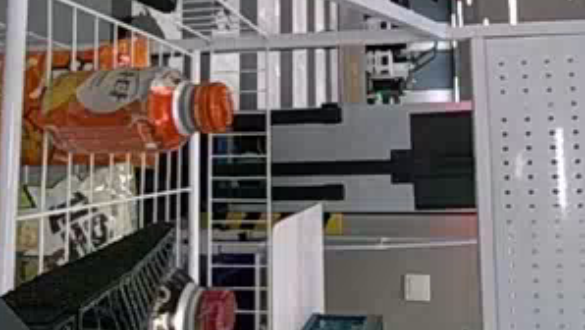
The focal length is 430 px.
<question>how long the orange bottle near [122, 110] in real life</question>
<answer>Approx. 13.6 centimetres.</answer>
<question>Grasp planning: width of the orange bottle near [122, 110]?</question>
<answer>Approx. 6.0 centimetres.</answer>
